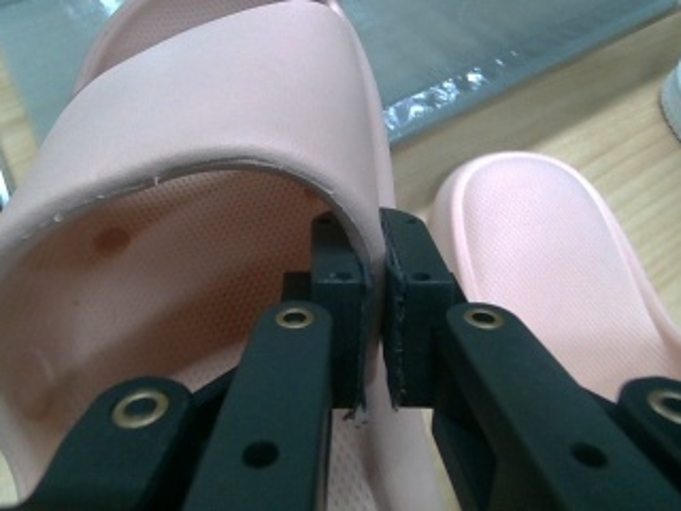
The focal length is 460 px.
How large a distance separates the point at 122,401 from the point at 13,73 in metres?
0.316

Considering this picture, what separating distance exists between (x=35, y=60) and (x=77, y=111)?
246 mm

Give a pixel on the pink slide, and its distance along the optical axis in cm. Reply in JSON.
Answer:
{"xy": [201, 137], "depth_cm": 8.8}

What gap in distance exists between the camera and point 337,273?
3.39 inches

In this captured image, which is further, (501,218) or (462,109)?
(462,109)

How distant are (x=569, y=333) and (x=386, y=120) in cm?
15.4

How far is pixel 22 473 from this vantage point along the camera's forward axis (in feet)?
0.334

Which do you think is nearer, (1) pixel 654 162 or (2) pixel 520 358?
(2) pixel 520 358

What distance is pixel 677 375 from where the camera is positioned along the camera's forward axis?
0.648 ft

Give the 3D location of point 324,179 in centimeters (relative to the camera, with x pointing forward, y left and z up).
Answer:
(8.9, 0.3, 1.5)

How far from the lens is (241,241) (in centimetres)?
15.2

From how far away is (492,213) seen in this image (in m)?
0.214

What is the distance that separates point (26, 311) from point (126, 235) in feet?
0.138

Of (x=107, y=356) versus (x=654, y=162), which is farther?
(x=654, y=162)

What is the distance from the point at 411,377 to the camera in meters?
0.086

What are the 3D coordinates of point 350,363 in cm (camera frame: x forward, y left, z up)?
(8.5, -0.2, -2.0)

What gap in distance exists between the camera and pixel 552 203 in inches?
8.56

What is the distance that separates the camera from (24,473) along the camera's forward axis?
102mm
